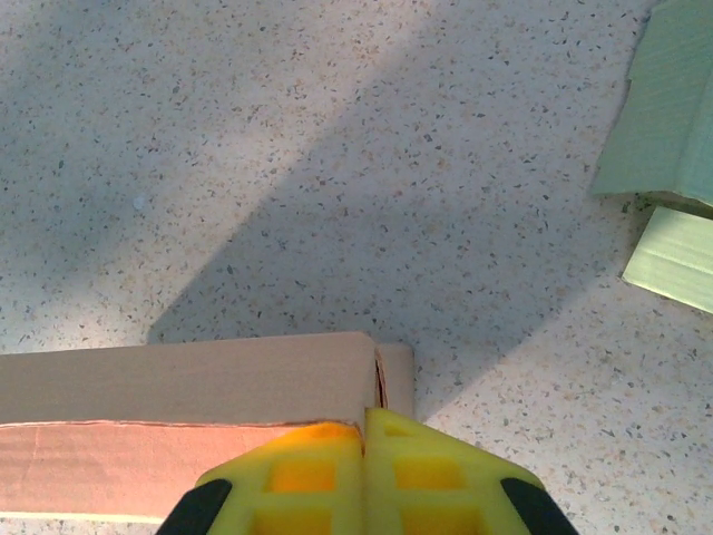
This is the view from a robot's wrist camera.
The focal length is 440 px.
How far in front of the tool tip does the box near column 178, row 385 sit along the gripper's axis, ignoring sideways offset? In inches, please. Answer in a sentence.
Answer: Along the gripper's pointing direction, the box near column 178, row 385 lies ahead of the fingertips by 0.6 in.
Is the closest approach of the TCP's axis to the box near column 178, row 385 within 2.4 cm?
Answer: No.
